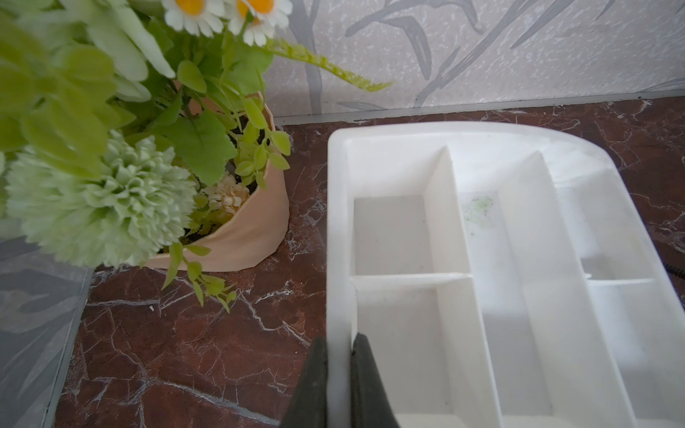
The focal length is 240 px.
Question: Direction in the image for moving the flower pot at (246, 239) to the potted plant at (143, 162)? Answer up or down.
Answer: up

Question: Seen from the wrist camera, is moving the flower pot at (246, 239) toward the white organiser at (498, 278) a move to the right or to the left?
Answer: right

Question: The white organiser at (498, 278) doesn't move. Which way, right or left, does the potted plant at (143, 162) need to travel in the image to reach it?
Answer: right

Question: If someone slid the white organiser at (498, 278) over to the potted plant at (143, 162), would it travel up or down in the frame?
Answer: up

